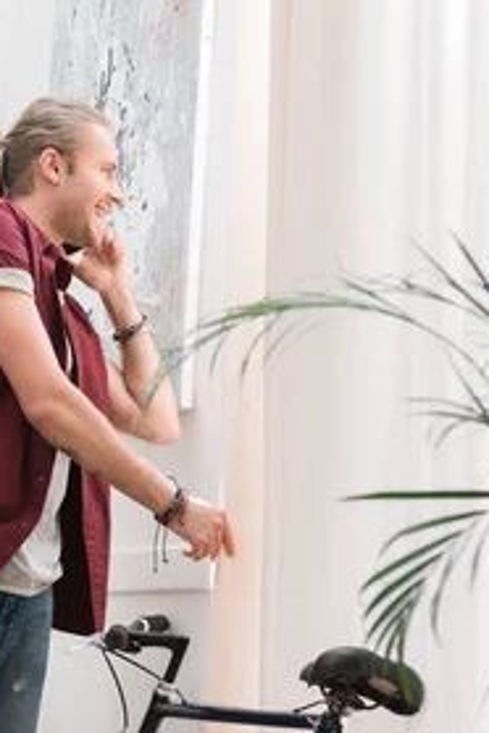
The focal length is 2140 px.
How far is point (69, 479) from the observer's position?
3.23 metres

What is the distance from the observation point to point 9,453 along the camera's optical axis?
10.1 ft

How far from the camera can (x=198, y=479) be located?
3.53m

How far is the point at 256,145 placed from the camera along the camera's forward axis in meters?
3.44

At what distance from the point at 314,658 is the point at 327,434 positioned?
31cm

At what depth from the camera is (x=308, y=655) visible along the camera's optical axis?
2955 mm

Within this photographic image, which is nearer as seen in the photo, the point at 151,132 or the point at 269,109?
the point at 269,109

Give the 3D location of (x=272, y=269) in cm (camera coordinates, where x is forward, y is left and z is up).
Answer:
(316, -4, 14)

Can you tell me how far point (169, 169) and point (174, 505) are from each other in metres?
0.84

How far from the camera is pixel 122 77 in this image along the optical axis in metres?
3.97

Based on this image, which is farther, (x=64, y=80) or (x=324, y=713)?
(x=64, y=80)

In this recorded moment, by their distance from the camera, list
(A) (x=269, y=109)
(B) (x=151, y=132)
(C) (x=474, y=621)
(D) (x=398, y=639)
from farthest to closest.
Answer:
(B) (x=151, y=132), (A) (x=269, y=109), (C) (x=474, y=621), (D) (x=398, y=639)

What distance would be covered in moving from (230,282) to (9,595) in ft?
2.07

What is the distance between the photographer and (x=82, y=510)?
3.23 metres

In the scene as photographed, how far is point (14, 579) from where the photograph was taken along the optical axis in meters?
3.12

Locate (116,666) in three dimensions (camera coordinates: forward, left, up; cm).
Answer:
(376, 23, -53)

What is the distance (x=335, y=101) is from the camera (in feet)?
9.99

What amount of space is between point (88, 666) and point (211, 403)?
0.65 metres

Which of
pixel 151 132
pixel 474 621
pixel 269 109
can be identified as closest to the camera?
pixel 474 621

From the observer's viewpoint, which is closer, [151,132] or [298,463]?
[298,463]

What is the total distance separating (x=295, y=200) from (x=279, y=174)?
0.10 m

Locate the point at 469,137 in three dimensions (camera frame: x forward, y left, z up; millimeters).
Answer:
(2736, -284, 288)

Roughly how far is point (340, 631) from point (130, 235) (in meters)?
1.16
